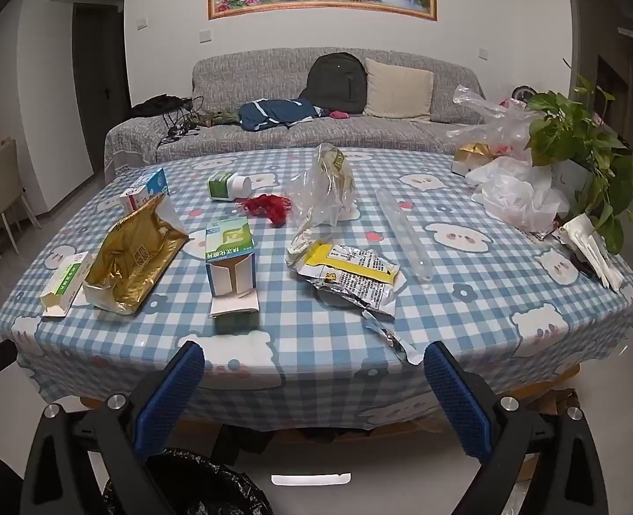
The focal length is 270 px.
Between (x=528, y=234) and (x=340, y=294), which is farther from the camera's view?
(x=528, y=234)

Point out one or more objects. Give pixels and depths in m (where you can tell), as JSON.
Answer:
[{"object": "red mesh scrap", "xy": [265, 207]}, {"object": "clear plastic bag", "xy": [322, 188]}, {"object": "tipped green bottle", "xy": [228, 185], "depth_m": 0.418}, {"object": "flattened foil wrapper", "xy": [348, 271], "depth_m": 0.262}, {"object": "potted plant", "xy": [575, 127]}]

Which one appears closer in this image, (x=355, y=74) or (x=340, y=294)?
(x=340, y=294)

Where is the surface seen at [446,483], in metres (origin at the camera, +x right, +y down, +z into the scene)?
(0.307, 0.522, 0.414)

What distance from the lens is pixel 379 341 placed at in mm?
229

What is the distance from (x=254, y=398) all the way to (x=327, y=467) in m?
0.412

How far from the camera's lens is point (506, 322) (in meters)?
0.234

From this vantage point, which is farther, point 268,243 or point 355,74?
point 355,74

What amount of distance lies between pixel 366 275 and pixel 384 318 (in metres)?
0.045

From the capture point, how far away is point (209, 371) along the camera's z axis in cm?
20.9

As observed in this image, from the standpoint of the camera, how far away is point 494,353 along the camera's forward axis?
218 millimetres

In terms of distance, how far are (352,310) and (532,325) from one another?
0.693 feet

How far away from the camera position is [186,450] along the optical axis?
11.62 inches

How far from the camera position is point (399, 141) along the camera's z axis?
106.3 cm

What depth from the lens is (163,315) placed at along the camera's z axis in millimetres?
248

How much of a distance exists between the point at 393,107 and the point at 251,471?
172.6 centimetres

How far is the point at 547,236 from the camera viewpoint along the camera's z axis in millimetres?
374

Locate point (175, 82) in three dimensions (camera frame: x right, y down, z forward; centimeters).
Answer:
(-99.9, -125.6, 145.5)
